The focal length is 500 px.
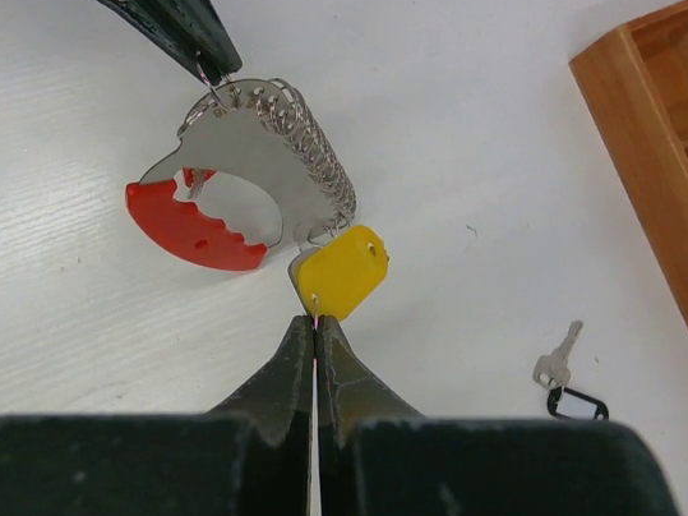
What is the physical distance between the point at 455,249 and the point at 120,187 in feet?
0.69

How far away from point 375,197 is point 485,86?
114 mm

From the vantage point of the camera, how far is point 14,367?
265 millimetres

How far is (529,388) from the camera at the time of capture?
331 mm

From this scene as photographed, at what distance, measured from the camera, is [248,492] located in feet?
0.12

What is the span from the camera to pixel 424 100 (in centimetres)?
33.7

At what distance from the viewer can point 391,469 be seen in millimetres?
32

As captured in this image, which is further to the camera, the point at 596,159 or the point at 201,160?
the point at 596,159

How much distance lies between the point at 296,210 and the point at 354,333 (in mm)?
93

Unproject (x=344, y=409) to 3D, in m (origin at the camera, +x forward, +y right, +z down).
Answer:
(0.079, 0.000, 0.024)

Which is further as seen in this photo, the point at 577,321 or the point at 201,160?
the point at 577,321

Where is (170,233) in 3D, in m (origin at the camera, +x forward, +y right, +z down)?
(0.220, -0.078, -0.011)

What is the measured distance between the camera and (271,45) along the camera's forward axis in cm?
31.8

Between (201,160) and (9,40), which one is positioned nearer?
(201,160)

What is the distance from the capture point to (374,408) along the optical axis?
8.0 centimetres

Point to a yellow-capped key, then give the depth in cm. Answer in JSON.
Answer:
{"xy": [342, 270], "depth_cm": 15.2}

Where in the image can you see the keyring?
[249,152]

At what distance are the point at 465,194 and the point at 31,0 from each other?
29.2cm

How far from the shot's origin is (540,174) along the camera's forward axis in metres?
0.35
